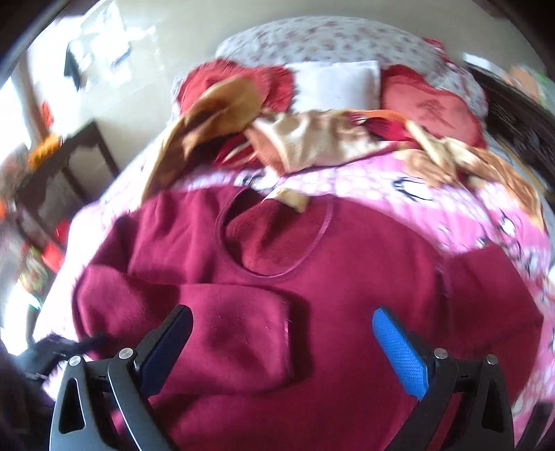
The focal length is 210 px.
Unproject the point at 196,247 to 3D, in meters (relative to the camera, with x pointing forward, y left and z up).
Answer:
(0.189, 0.077, 0.000)

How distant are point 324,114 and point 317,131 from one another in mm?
69

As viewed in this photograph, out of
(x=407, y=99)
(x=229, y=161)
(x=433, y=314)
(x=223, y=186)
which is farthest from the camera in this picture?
(x=407, y=99)

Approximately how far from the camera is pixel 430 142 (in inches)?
9.06

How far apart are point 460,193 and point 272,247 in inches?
9.64

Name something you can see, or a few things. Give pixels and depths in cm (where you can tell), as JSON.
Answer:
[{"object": "white pillow", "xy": [336, 83], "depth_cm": 46.6}, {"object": "dark table", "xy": [69, 167]}, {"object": "dark red sweater", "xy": [347, 295], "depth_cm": 15.2}, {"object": "pink penguin bedspread", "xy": [399, 180], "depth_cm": 21.9}]

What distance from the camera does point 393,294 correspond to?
142 mm

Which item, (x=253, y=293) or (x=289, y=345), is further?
(x=253, y=293)

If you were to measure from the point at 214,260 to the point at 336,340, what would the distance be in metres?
0.122

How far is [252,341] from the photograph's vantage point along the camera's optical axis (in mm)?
154

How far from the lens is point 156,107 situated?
92.8cm

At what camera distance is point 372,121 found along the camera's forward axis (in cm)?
29.3

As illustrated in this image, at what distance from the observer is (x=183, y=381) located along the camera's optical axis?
0.472ft

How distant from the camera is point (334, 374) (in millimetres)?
128

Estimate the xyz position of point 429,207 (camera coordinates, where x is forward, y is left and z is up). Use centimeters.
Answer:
(18.7, -16.1, 4.2)

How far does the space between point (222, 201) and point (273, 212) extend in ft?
0.203

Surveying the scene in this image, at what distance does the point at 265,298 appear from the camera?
166mm

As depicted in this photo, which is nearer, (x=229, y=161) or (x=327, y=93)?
(x=229, y=161)
